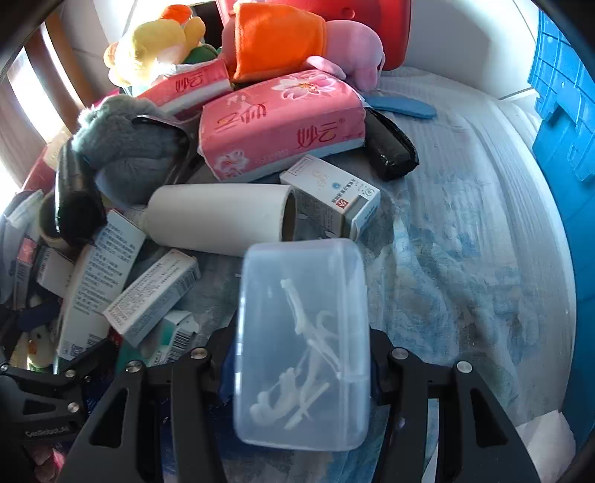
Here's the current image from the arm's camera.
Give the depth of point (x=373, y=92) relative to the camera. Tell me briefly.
22.9 centimeters or so.
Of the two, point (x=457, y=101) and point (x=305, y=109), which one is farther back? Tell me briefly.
Probably point (x=457, y=101).
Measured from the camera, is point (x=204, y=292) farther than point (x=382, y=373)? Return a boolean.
true
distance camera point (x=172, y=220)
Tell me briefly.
Point (x=172, y=220) sits about 13.1 centimeters away.
